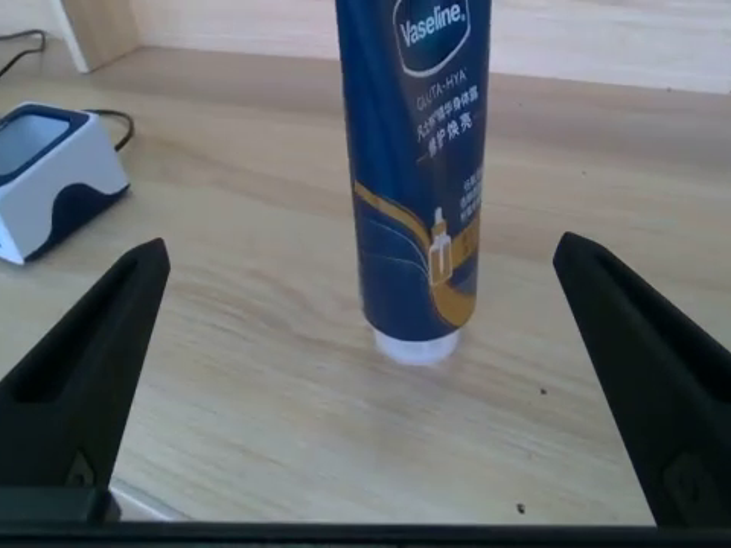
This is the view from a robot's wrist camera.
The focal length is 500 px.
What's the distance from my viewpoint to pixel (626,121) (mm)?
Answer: about 421 mm
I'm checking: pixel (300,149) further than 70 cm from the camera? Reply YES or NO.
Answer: NO
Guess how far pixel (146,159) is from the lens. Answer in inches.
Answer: about 16.9 in
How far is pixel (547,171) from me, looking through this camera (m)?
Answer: about 0.374 m
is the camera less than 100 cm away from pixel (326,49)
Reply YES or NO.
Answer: YES
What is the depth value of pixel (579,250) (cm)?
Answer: about 11.5 cm
